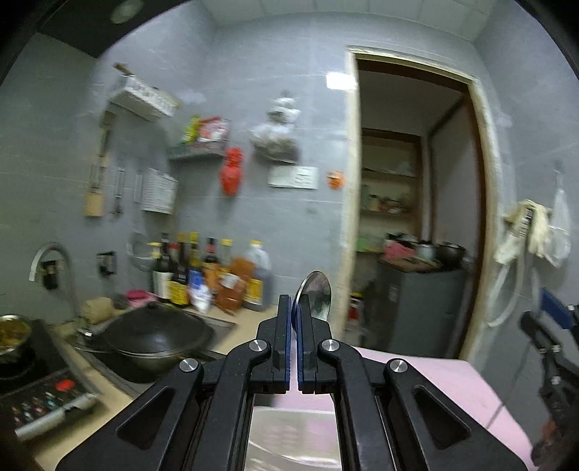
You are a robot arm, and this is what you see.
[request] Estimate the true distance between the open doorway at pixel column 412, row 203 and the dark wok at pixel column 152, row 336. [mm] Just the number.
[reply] 2250
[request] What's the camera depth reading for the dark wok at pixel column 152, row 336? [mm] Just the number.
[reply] 411
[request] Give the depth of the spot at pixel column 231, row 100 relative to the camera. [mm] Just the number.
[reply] 853
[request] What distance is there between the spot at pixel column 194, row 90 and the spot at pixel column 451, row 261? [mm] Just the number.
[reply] 1758
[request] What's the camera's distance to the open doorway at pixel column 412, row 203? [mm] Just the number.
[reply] 1939
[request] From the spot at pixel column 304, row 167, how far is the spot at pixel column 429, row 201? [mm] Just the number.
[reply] 1559
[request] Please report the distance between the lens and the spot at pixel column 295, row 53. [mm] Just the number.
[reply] 783
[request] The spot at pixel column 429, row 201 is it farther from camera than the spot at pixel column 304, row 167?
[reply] yes
